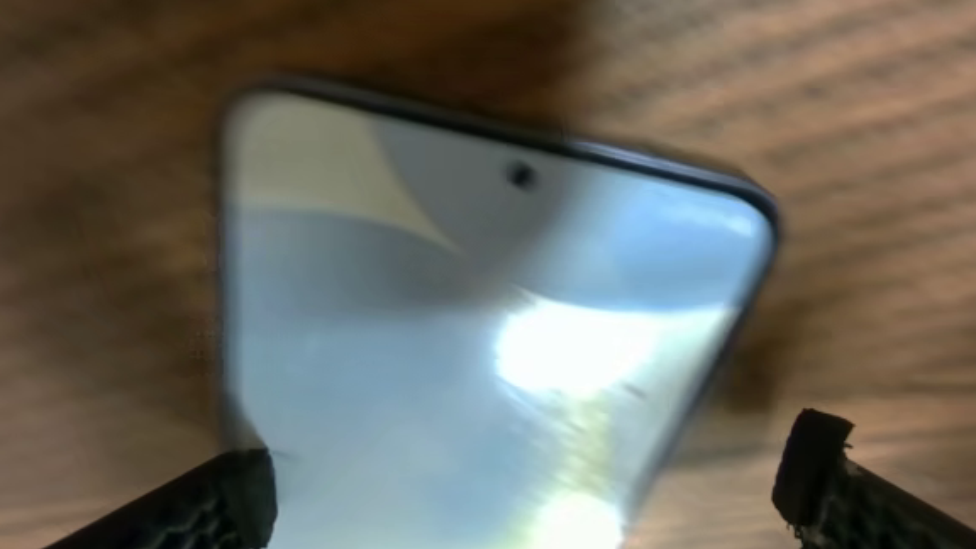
Question: In the approach direction, what's the distance between the fingertips and the phone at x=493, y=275 (millimetres)? Just the number.
Answer: 7

Question: sideways and vertical correction to aim the gripper at the phone (millimetres)?
Answer: 1 left, 36 up

